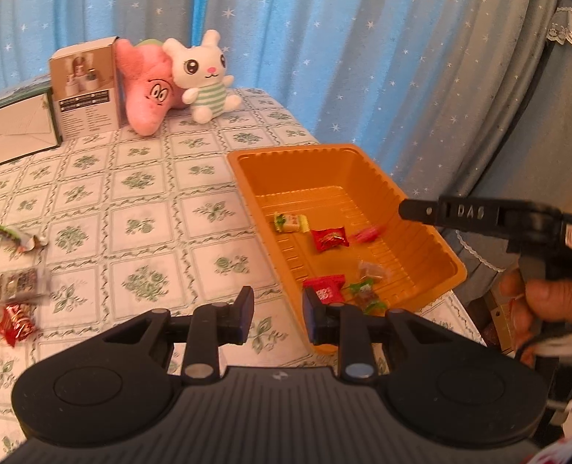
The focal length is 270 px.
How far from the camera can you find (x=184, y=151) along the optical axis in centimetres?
42.5

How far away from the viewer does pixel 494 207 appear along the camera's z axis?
0.118 meters

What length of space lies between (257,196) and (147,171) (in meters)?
0.178

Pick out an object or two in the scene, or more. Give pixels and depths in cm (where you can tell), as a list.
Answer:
- red packet [329,239]: 33.4 cm
- white bunny plush [206,75]: 43.9 cm
- green-and-white candy [24,239]
- pink plush [151,93]: 43.3 cm
- blurred pink candy [368,234]: 37.0 cm
- orange plastic tray [309,159]: 39.0 cm

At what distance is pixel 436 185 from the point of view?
3.417 feet

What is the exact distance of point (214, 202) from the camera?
0.362 metres

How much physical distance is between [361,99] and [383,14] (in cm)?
29.1

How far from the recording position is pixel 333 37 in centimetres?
64.3

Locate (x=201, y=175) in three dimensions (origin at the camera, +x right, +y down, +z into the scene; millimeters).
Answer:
(-125, -83, 388)

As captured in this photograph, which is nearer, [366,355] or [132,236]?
[366,355]

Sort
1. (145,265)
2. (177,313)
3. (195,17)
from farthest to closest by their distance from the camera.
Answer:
(195,17) → (145,265) → (177,313)

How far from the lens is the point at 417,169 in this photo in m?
1.043

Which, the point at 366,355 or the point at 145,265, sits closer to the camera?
the point at 366,355

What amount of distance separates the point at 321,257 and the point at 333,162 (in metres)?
0.161

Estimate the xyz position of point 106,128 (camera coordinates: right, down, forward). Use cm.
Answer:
(-35.8, -20.6, 43.4)

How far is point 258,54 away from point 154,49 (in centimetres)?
31.2

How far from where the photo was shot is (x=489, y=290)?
1083 millimetres

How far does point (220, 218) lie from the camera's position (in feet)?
1.138
